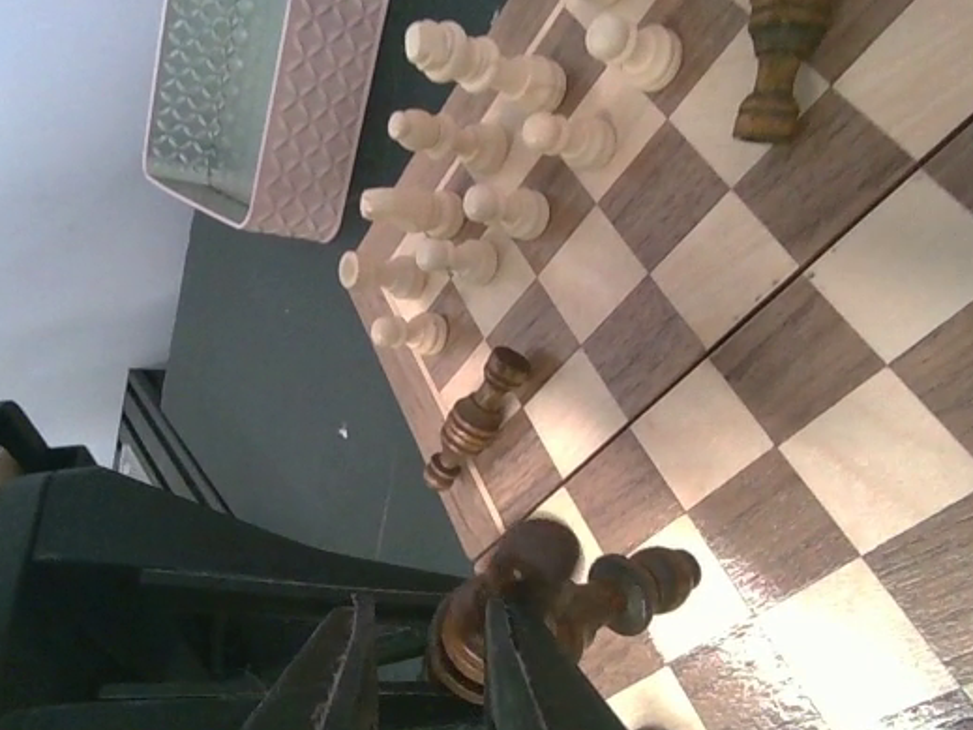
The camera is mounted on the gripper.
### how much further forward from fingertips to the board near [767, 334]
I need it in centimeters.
The board near [767, 334] lies ahead of the gripper tips, along the gripper axis, by 9.5 centimeters.

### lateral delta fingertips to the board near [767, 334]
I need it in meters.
The left/right gap between the gripper fingers and the board near [767, 334] measures 0.083 meters to the right.

